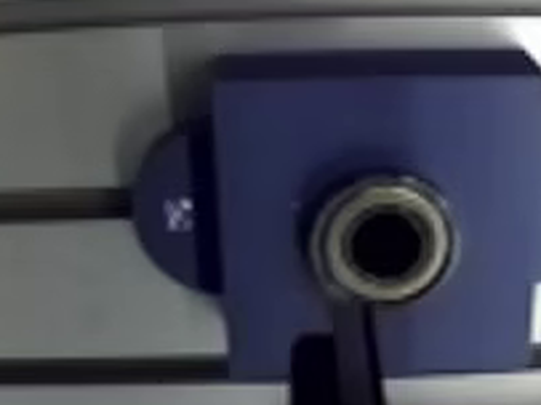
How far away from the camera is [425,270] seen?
0.230 metres

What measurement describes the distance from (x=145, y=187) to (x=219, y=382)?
0.212ft

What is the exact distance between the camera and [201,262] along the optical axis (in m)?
0.253

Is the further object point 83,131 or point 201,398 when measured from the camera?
point 201,398

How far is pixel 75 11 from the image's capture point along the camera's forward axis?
9.67 inches

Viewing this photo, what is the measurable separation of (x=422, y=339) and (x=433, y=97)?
0.060 m

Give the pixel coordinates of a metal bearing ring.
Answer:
(379, 241)

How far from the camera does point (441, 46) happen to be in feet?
0.790

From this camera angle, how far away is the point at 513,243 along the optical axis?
0.234 meters

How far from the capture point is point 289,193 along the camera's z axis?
0.755 ft

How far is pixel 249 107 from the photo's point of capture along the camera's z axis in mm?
224

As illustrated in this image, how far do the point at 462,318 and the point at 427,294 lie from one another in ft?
0.037

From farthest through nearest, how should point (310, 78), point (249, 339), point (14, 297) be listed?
1. point (14, 297)
2. point (249, 339)
3. point (310, 78)

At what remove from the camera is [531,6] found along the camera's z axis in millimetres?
241

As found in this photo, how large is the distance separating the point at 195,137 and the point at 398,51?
52mm

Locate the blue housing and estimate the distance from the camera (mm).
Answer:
(465,131), 225 mm

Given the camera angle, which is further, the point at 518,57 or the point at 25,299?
the point at 25,299

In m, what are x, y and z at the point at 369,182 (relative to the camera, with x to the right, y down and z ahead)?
(0.022, -0.004, 0.226)

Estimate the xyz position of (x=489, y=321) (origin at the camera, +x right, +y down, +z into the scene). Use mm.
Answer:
(53, 28, 242)
